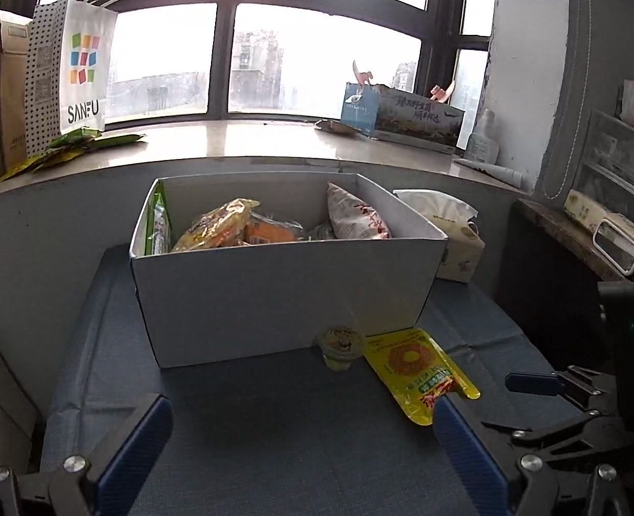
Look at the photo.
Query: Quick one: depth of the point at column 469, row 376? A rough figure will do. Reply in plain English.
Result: 298 millimeters, roughly.
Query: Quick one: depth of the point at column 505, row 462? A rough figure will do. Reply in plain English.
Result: 60 millimeters, roughly.
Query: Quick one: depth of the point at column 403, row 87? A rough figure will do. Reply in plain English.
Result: 1023 millimeters, roughly.
